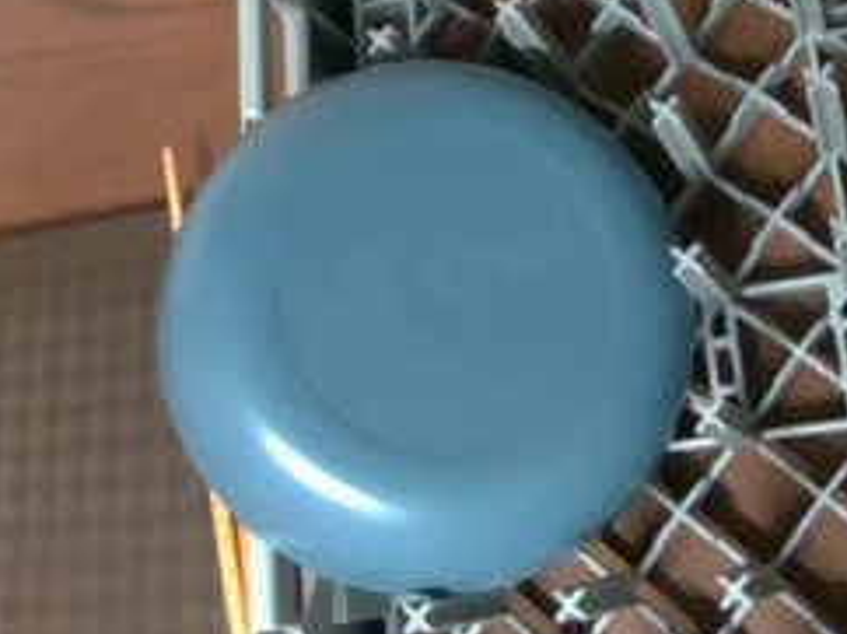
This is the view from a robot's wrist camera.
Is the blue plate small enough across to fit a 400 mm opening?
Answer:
yes
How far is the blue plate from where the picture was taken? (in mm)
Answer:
around 379 mm
